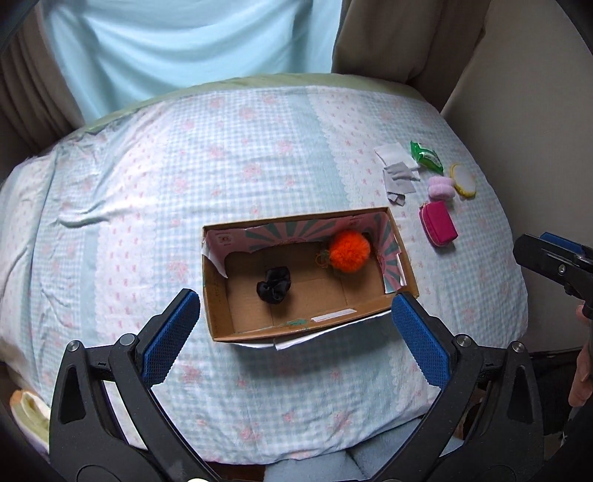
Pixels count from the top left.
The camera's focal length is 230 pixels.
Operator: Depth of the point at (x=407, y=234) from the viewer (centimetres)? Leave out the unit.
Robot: 47.2
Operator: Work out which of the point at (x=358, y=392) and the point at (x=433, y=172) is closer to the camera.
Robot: point at (x=358, y=392)
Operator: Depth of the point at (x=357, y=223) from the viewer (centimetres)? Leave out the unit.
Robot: 40.5
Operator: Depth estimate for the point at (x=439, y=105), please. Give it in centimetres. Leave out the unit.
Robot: 82.3
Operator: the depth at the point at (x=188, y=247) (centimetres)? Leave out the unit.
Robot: 41.9
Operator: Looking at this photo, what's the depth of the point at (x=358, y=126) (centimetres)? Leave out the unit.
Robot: 59.3
